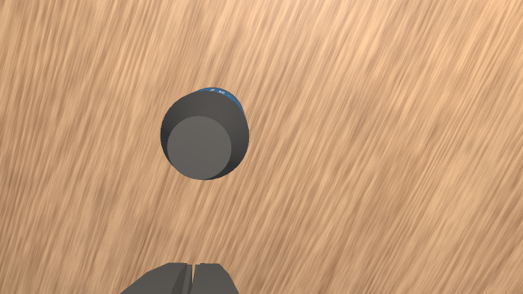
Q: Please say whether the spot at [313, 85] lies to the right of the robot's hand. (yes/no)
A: yes
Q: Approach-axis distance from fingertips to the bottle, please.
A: 5.8 centimetres
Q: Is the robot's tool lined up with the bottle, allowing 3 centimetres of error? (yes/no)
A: no
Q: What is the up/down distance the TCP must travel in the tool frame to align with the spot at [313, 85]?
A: 6.4 centimetres up
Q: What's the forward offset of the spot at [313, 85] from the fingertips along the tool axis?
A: 18.5 centimetres
